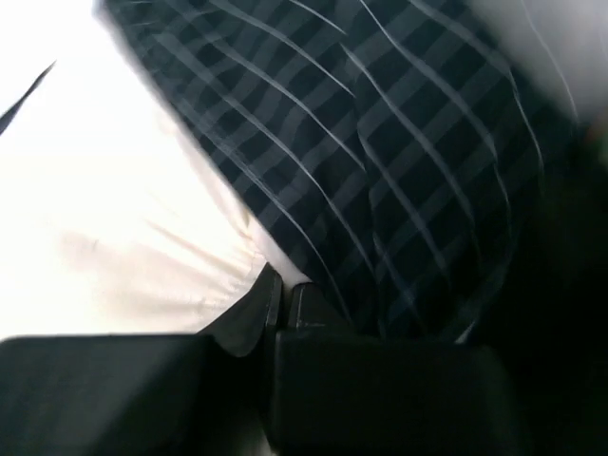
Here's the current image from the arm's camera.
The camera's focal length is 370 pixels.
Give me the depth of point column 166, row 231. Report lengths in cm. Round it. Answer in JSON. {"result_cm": 19}
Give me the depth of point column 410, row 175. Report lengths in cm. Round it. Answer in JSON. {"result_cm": 17}
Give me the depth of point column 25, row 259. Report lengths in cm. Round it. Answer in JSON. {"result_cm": 21}
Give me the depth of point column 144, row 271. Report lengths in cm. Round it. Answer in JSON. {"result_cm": 19}
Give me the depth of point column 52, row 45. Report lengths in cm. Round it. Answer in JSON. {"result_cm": 29}
